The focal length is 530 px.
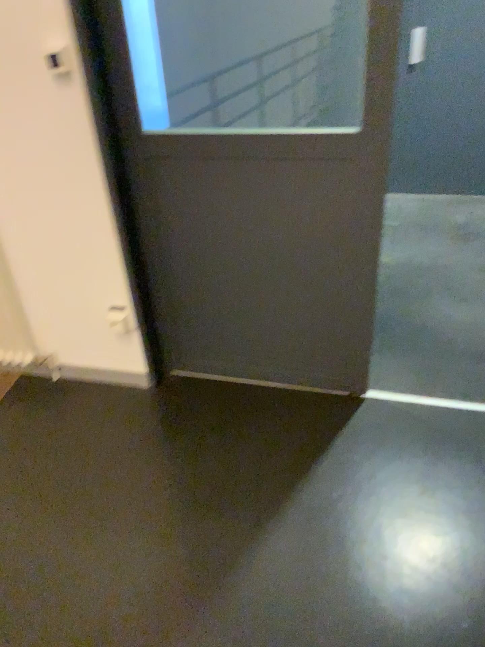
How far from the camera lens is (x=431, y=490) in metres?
1.76

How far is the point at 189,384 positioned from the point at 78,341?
53cm

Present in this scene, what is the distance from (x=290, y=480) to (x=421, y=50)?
3.02 m

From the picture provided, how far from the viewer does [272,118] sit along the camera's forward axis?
5.61 feet

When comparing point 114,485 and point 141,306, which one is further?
point 141,306

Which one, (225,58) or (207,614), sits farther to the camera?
(225,58)

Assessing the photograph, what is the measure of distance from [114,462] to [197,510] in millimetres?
391

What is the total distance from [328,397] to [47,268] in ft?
4.12

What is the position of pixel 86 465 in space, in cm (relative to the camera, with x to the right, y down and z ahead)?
(-57, 54, 196)

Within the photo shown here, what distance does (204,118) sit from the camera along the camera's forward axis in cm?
177

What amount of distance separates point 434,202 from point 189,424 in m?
2.75

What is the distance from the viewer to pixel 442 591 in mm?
1481

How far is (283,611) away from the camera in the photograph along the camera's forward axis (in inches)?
57.6

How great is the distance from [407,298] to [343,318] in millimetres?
884

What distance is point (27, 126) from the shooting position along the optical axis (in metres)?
1.84

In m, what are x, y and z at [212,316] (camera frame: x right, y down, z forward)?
(-0.12, 0.00, 2.20)

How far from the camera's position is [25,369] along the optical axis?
8.03 feet

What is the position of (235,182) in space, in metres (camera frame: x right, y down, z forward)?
(-0.02, -0.47, 1.85)

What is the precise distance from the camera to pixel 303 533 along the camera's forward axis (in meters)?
1.67

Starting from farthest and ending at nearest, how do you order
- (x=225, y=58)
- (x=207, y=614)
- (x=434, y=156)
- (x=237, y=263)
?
(x=434, y=156) → (x=237, y=263) → (x=225, y=58) → (x=207, y=614)

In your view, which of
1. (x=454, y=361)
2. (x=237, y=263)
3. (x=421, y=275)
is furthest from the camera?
(x=421, y=275)

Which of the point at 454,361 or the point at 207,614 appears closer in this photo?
the point at 207,614

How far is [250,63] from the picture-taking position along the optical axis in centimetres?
163
